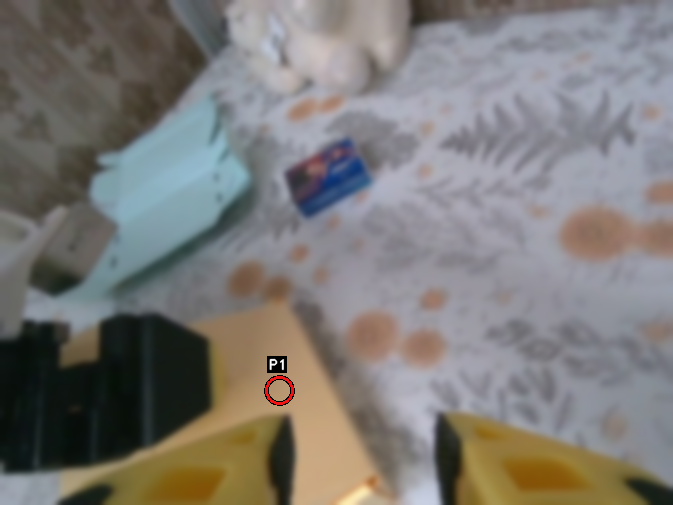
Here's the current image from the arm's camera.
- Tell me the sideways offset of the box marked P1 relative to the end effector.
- Close to 4.9 cm to the left.
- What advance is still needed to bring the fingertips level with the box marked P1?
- The box marked P1 is 13.8 cm ahead.
